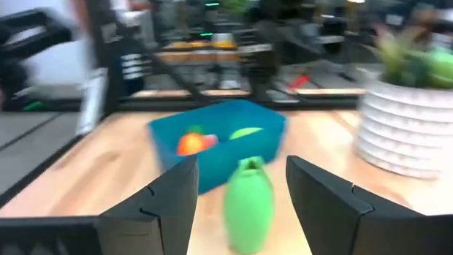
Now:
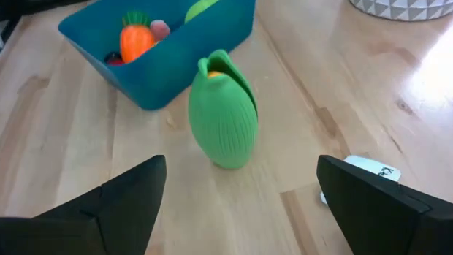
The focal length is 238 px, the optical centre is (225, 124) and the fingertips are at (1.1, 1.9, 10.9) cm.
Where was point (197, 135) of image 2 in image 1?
[227, 215]
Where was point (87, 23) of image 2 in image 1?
[166, 125]
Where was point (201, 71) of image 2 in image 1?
[240, 166]
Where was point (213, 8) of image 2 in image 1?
[253, 134]
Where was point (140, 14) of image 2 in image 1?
[201, 128]
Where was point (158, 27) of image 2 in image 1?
[210, 138]
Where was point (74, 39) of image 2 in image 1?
[155, 133]
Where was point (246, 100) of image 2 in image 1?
[268, 191]
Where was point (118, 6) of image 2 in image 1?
[189, 120]
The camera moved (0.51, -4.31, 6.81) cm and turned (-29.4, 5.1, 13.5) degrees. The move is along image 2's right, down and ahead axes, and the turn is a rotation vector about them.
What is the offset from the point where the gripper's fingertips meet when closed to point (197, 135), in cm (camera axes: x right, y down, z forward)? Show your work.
Match in image 1: (227, 215)
Lens distortion: small
Corrected for the turn = (227, 215) rotated by (29.4, -5.1, -13.5) degrees = (212, 89)
Disparity in y = 89 - 135 = -46 px
Pixels from centre = 89 - 124 = -35 px
Depth = (focal length · move down - pixels from centre · move ahead) / disparity = (238 · (-4.31) - (-35) · 6.81) / (-46) = (-1025.78 - (-238.35)) / (-46) = -787.43 / (-46) = 17.1 cm
Right of the camera = (x - centre x) · depth / focal length = (197 - 225) · 17.1 / 238 = -2.0 cm
Down from the camera = (y - centre y) · depth / focal length = (135 - 124) · 17.1 / 238 = 0.8 cm
From the fingertips = (right, down, depth) - fingertips = (-2.0, 0.8, 17.1) - (1.1, 1.9, 10.9) = (-3.1, -1.1, 6.2) cm
Would the fingertips close on that exact spot? no
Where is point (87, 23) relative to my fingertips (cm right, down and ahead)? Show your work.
Match in image 1: (166, 125)
Lens distortion: small, but the point shifts too little to triangulate reliably
Estimated depth ≈ 24.8 cm
Right of the camera ≈ -14.6 cm
Down from the camera ≈ -10.6 cm
From the fingertips = (right, down, depth) - fingertips = (-14.6, -10.6, 24.8) - (1.1, 1.9, 10.9) = (-15.7, -12.5, 13.9) cm
Would the fingertips close on that exact spot? no
